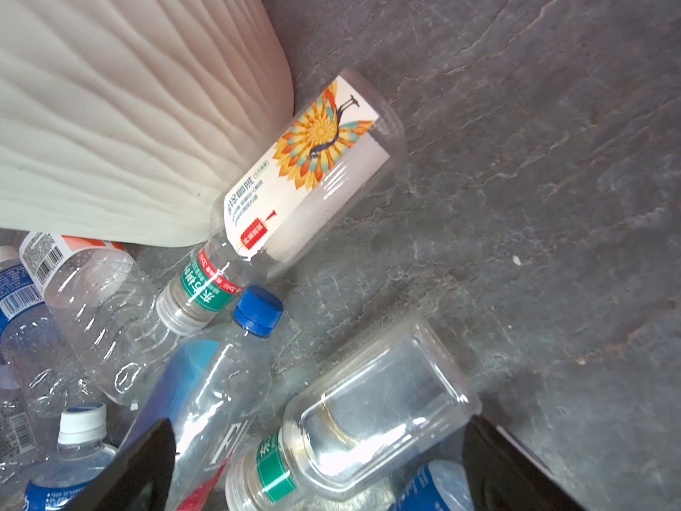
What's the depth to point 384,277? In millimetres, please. roughly 236mm
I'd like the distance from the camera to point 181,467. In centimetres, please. roughly 19.1cm
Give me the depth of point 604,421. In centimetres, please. roughly 19.8cm
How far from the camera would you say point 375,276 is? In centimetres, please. roughly 23.7cm
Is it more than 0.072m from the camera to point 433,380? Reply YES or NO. YES
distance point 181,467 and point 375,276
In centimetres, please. roughly 17.1cm
